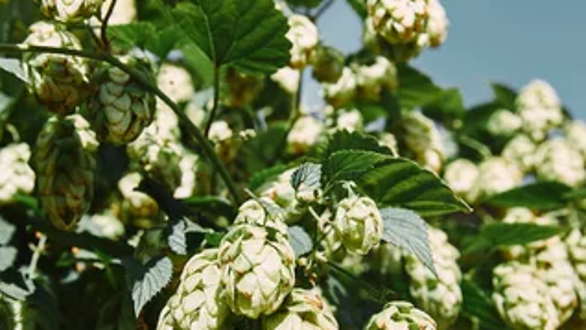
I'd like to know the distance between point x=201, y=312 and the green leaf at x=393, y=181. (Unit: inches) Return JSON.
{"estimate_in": 3.1}
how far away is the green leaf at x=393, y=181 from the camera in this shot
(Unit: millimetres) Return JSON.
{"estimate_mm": 352}
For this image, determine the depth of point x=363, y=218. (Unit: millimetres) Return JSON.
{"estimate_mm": 323}
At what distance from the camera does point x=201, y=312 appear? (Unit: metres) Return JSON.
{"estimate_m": 0.304}
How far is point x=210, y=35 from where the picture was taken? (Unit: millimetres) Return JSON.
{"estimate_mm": 386}
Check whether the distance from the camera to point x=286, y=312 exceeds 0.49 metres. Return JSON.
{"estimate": false}
